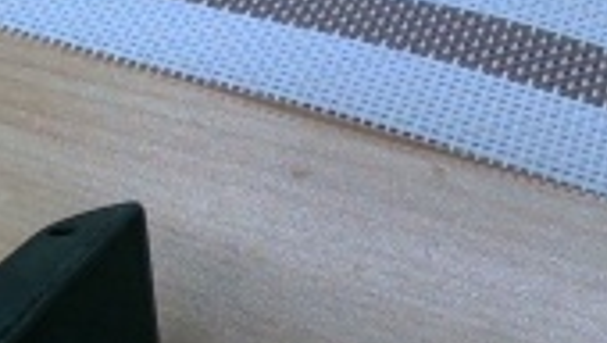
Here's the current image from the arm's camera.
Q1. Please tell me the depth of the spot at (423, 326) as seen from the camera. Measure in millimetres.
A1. Depth: 102 millimetres.

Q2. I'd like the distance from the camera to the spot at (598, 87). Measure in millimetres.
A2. Close to 117 millimetres.

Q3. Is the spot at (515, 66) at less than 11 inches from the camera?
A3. Yes

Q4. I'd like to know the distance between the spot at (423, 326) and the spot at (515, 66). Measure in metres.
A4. Close to 0.046 metres.

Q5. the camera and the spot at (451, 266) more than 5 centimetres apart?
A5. Yes

